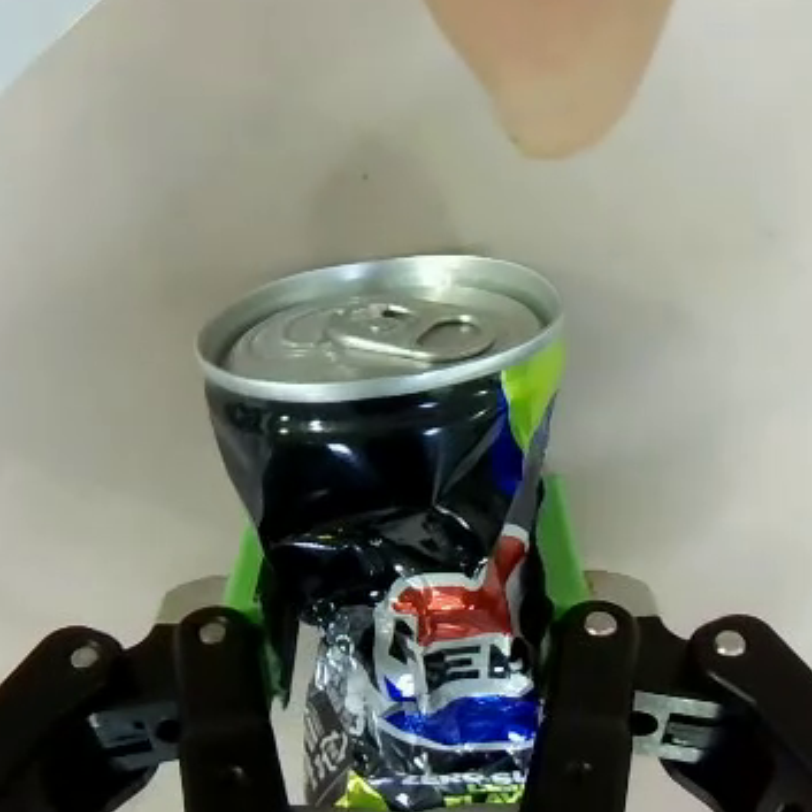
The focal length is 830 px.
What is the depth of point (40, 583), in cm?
16.0
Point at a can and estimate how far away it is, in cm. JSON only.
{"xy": [382, 389], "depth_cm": 10.3}
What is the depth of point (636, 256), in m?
0.132
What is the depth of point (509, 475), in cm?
10.9
